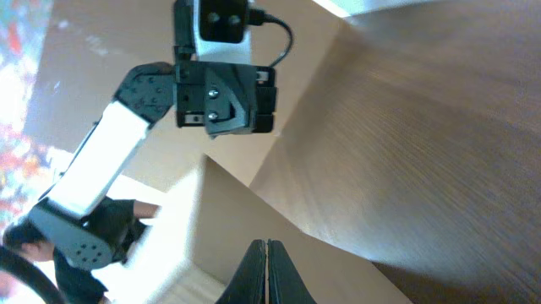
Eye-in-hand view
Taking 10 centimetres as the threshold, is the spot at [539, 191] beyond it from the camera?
Yes
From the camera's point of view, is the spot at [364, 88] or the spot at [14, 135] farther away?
spot at [14, 135]
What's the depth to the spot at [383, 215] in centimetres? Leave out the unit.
33.5
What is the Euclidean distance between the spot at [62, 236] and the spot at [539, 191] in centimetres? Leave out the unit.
52.5
